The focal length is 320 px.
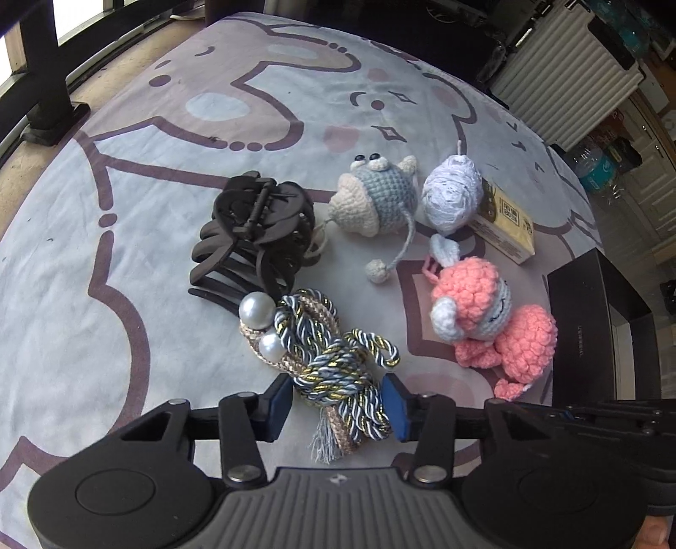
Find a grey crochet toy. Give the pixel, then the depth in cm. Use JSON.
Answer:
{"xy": [376, 198], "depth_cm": 18.5}

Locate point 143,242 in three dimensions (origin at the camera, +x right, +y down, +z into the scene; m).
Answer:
(-0.125, -0.042, 0.173)

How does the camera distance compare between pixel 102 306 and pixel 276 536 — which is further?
pixel 102 306

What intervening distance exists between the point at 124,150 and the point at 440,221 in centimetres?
26.1

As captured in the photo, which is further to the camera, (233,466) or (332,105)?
(332,105)

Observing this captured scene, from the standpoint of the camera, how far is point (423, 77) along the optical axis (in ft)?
1.175

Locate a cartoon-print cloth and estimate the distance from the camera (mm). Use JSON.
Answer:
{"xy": [126, 211], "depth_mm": 176}

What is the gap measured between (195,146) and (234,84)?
0.105 metres

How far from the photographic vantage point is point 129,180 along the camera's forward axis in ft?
0.605

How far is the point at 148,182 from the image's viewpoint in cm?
18.8

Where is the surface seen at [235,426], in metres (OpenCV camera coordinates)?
(-0.028, 0.033, 0.080)

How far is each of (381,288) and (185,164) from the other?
0.173 m

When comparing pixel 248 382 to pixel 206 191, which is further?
pixel 206 191

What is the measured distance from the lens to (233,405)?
9.2cm

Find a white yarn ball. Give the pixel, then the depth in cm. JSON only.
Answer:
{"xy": [452, 194], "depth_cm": 20.9}

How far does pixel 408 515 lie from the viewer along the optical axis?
0.157 ft

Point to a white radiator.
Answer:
[566, 72]

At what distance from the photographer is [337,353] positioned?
5.58 inches

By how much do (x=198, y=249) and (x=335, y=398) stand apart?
0.349ft

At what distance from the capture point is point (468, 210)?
0.212 m

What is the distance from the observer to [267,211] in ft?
0.520
